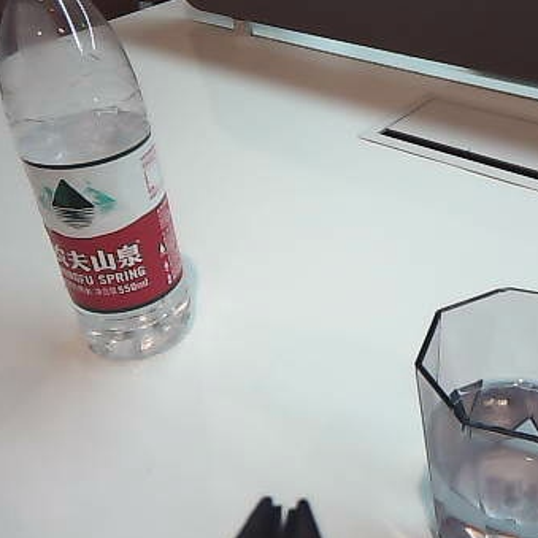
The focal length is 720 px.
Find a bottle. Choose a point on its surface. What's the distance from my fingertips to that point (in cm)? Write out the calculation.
Where the fingertips would meet: pixel (287, 531), depth ~ 9.6 cm
Bottle: pixel (69, 84), depth ~ 33.2 cm
Ahead = object depth - fingertip depth = 33.2 - 9.6 = 23.6 cm
Right of the fingertips ~ -12.2 cm
Down from the fingertips ~ -11.3 cm
Total distance = sqrt(ahead**2 + right**2 + down**2) = sqrt(23.6**2 + (-12.2)**2 + (-11.3)**2) = 28.9 cm
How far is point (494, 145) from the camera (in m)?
0.631
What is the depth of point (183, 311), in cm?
43.1
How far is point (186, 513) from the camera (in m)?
0.333
